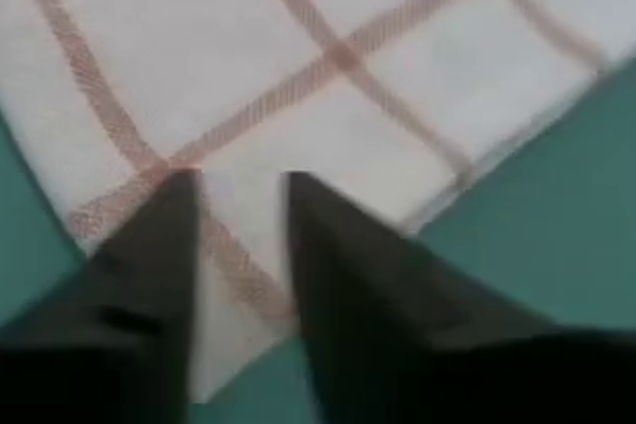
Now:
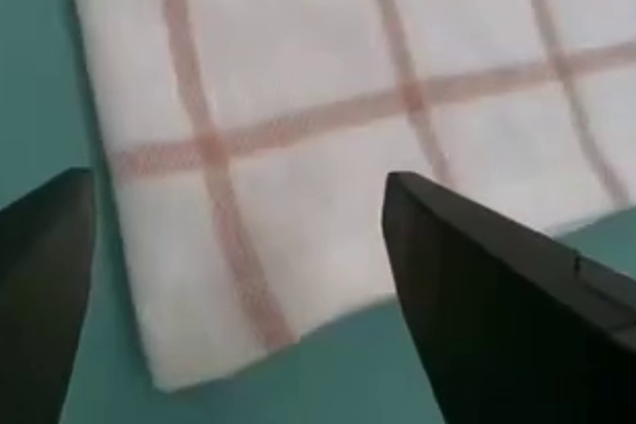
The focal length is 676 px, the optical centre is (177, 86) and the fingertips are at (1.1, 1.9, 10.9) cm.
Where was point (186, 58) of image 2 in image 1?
[112, 113]
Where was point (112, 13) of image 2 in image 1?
[29, 99]
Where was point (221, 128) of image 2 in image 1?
[165, 157]
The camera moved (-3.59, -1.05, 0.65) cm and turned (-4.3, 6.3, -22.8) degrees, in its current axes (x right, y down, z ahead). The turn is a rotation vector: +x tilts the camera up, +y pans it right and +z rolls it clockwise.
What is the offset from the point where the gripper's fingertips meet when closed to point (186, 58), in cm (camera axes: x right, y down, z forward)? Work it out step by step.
In image 1: (112, 113)
Lens distortion: small
Corrected for the turn = (112, 113) rotated by (4.3, -6.3, 22.8) degrees = (42, 21)
Parallax in x = 42 - 186 = -144 px
Pixels from centre = 42 - 177 = -135 px
Depth = (focal length * move right - pixels from centre * move ahead) / parallax = (676 * (-3.59) - (-135) * 0.65) / (-144) = (-2426.84 - (-87.75)) / (-144) = -2339.09 / (-144) = 16.2 cm
Right of the camera = (x - centre x) * depth / focal length = (186 - 177) * 16.2 / 676 = 0.2 cm
Down from the camera = (y - centre y) * depth / focal length = (58 - 86) * 16.2 / 676 = -0.7 cm
Offset = (right, down, depth) - fingertips = (0.2, -0.7, 16.2) - (1.1, 1.9, 10.9) = (-0.9, -2.6, 5.3) cm
Between the fingers? no
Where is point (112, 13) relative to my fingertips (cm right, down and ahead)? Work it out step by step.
In image 1: (29, 99)
Lens distortion: small
Corrected for the turn = (29, 99) rotated by (4.3, -6.3, 22.8) degrees = (-33, -26)
Parallax in x = -33 - 112 = -145 px
Pixels from centre = -33 - 177 = -210 px
Depth = (focal length * move right - pixels from centre * move ahead) / parallax = (676 * (-3.59) - (-210) * 0.65) / (-145) = (-2426.84 - (-136.5)) / (-145) = -2290.34 / (-145) = 15.8 cm
Right of the camera = (x - centre x) * depth / focal length = (112 - 177) * 15.8 / 676 = -1.5 cm
Down from the camera = (y - centre y) * depth / focal length = (13 - 86) * 15.8 / 676 = -1.7 cm
Offset = (right, down, depth) - fingertips = (-1.5, -1.7, 15.8) - (1.1, 1.9, 10.9) = (-2.6, -3.6, 4.9) cm
Between the fingers? no
